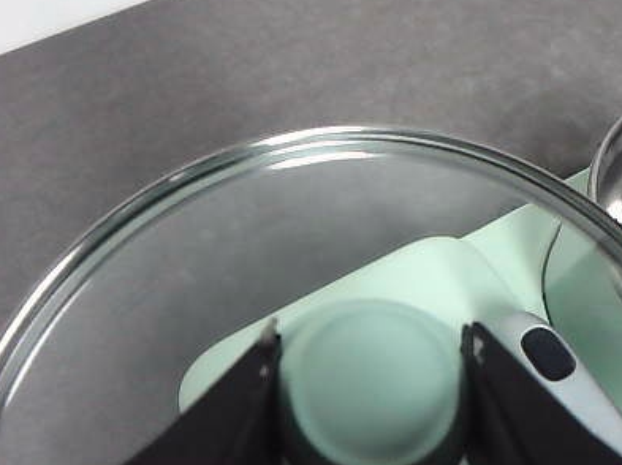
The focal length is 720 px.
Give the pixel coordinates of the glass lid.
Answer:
[329,321]

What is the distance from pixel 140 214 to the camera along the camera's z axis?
0.174 meters

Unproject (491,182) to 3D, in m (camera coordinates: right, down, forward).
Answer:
(0.046, -0.013, 0.180)

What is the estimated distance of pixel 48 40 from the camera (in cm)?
55.4

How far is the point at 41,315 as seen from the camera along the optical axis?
0.534 ft

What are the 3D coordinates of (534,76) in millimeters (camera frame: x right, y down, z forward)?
(165, -115, 514)

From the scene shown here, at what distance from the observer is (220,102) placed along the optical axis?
0.518 meters

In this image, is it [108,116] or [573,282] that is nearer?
[573,282]

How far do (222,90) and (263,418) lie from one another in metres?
0.443

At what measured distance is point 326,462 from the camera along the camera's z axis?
4.04 inches

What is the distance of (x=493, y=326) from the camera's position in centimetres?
28.1

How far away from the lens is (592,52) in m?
0.523

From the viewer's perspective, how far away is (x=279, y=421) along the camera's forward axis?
111 millimetres

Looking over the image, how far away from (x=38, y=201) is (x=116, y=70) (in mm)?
116

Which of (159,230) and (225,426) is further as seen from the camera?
(159,230)

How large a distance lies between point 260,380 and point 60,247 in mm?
396

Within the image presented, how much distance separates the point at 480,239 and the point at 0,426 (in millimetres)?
291

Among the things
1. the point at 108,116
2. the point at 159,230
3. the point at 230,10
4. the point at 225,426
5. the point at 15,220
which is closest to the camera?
the point at 225,426
